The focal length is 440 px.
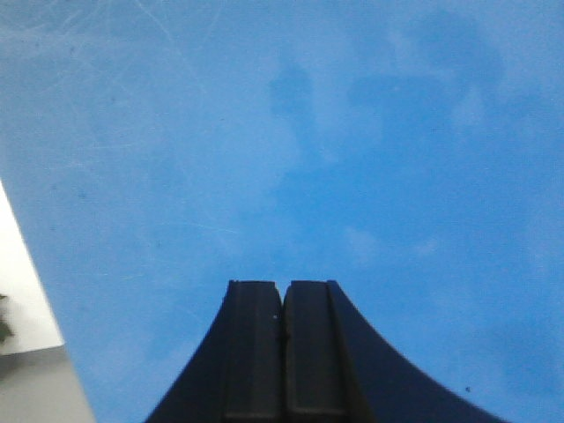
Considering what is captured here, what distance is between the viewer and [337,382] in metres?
0.08

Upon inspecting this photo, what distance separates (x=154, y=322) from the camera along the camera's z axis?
0.23 m

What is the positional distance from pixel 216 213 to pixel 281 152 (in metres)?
0.04

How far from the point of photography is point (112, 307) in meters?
0.24

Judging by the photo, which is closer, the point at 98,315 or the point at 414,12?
the point at 414,12

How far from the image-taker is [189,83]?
21.1 centimetres

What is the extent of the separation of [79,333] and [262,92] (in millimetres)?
165

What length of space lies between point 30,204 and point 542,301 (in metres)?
0.26

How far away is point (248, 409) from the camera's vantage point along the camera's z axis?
0.237ft

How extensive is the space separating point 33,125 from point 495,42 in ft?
0.74

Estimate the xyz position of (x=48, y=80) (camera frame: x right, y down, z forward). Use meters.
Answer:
(-0.115, -0.057, 0.218)

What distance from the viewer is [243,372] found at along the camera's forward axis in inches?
3.13

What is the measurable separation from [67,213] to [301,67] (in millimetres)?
141

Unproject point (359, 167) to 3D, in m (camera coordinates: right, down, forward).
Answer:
(0.038, -0.014, 0.210)

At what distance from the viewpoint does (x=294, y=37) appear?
0.20 meters

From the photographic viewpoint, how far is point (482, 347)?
22.1 cm

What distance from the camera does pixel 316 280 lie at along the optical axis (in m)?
0.21

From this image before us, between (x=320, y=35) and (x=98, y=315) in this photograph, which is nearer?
(x=320, y=35)

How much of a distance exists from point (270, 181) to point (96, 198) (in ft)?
0.30

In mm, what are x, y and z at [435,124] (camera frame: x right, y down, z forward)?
(73, -34, 206)
